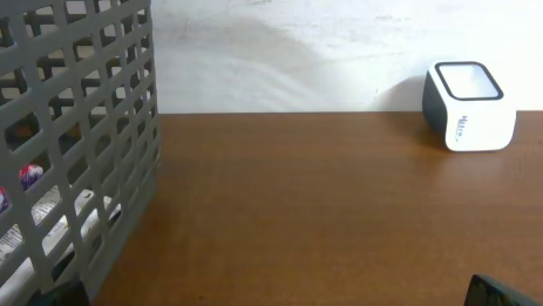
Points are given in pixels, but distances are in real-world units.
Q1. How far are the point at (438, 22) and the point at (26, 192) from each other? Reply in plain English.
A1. Best guess: 56.0 cm.

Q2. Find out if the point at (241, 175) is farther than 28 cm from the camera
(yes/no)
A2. yes

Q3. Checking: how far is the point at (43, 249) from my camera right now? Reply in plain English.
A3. 22.8 cm, roughly.

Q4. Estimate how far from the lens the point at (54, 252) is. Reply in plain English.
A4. The depth is 23.5 cm.

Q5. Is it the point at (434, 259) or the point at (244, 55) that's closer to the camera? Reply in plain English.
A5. It's the point at (434, 259).

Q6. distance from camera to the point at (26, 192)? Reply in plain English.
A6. Around 20.2 cm.

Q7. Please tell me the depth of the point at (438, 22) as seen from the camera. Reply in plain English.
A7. 55.9 cm, roughly.

